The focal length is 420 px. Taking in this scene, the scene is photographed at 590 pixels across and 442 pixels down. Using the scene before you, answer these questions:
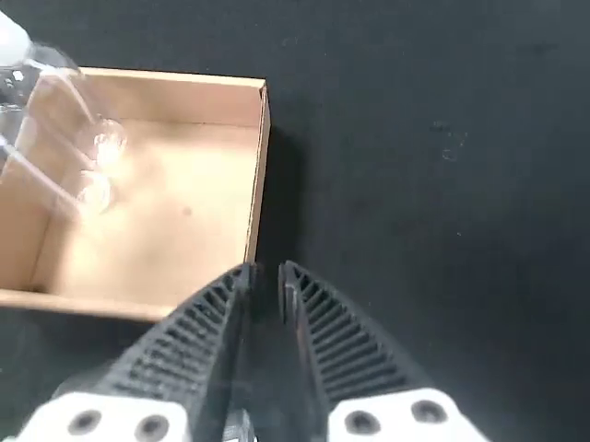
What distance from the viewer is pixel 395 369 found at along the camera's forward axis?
0.299 ft

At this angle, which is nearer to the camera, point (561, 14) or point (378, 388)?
point (378, 388)

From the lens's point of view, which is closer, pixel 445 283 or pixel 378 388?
pixel 378 388

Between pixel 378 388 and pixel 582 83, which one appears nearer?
pixel 378 388

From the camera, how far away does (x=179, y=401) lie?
0.082 meters

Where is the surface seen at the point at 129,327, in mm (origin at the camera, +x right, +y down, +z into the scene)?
(-103, 72, 270)

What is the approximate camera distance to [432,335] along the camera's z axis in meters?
0.261

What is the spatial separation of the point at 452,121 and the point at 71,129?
268 millimetres

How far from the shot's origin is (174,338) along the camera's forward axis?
100mm

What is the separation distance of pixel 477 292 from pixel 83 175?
279mm

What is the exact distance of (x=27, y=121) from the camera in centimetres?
22.7

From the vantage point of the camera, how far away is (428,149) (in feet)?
0.972

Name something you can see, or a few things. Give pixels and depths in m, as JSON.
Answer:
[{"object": "cardboard box", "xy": [158, 212], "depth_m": 0.292}]

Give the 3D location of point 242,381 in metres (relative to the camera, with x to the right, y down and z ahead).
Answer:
(-0.029, 0.102, 0.257)

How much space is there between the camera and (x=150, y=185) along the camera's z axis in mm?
298

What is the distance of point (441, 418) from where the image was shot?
7.8cm

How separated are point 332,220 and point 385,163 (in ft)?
0.186

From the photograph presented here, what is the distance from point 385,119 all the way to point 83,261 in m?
0.234
